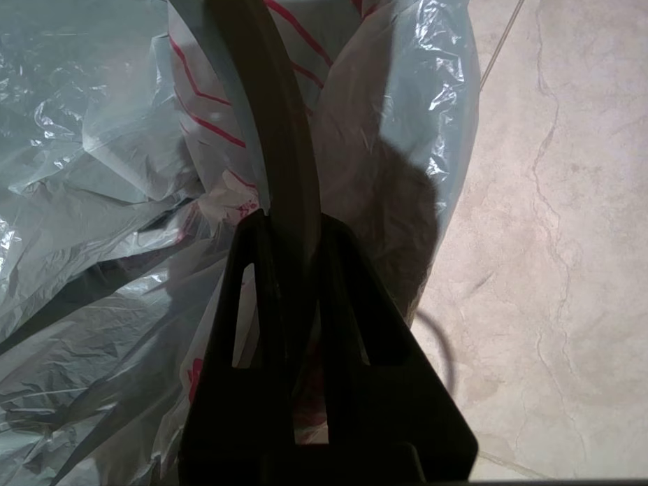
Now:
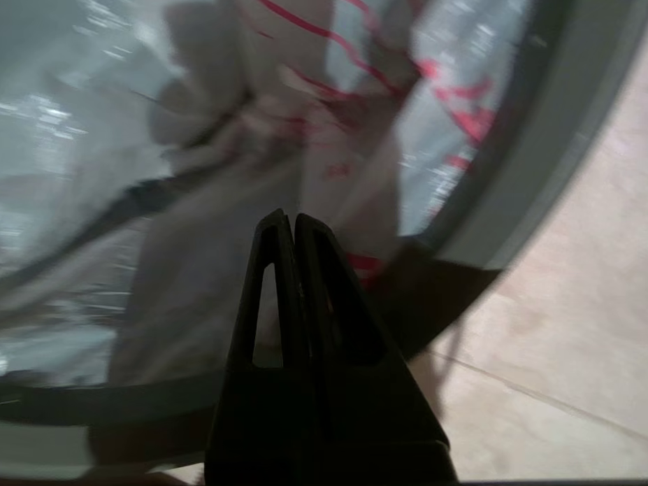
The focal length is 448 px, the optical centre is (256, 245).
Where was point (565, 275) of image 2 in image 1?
[515, 341]
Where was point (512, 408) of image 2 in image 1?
[477, 475]
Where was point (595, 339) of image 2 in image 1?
[553, 404]
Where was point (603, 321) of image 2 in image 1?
[558, 386]
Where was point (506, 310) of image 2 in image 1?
[461, 377]
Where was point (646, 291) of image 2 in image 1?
[596, 355]
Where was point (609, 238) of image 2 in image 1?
[554, 305]
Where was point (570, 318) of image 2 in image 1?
[525, 383]
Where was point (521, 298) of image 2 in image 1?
[475, 365]
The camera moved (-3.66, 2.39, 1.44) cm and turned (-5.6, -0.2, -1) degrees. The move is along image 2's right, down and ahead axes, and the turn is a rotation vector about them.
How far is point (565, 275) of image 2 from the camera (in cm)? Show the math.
Match in image 1: (515, 341)
Lens distortion: small
Without the rotation = (515, 341) rotated by (5.6, 0.2, 1) degrees = (512, 301)
Shift in x = 512 - 565 = -53 px
Pixels from centre = 512 - 256 = 256 px
Depth = (focal length * move right - pixels from centre * move ahead) / shift = (448 * (-3.66) - 256 * 1.44) / (-53) = (-1639.68 - 368.64) / (-53) = -2008.32 / (-53) = 37.9 cm
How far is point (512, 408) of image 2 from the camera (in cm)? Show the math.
Match in image 1: (477, 475)
Lens distortion: small
Without the rotation = (477, 475) rotated by (5.6, 0.2, 1) degrees = (466, 426)
Shift in x = 466 - 512 = -46 px
Pixels from centre = 466 - 256 = 210 px
Depth = (focal length * move right - pixels from centre * move ahead) / shift = (448 * (-3.66) - 210 * 1.44) / (-46) = (-1639.68 - 302.4) / (-46) = -1942.08 / (-46) = 42.2 cm
